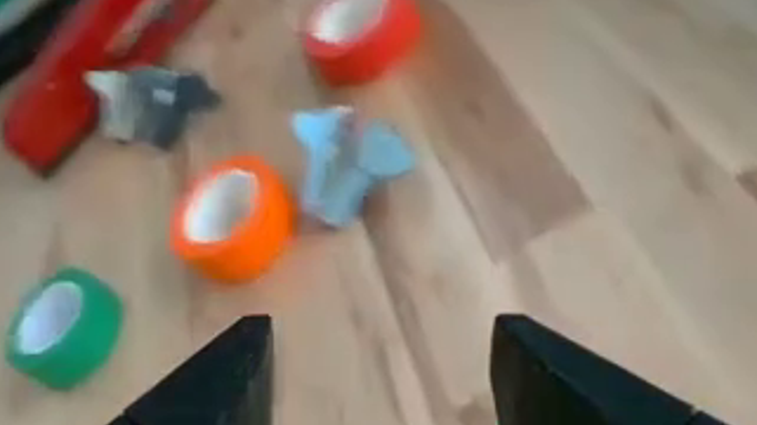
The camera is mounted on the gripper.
Prompt: For alignment with the orange tape at x=229, y=223, would you move the gripper left or right?
Response: left

Prompt: how much further does the gripper need to advance to be level with the orange tape at x=229, y=223
Response: 26.0 cm

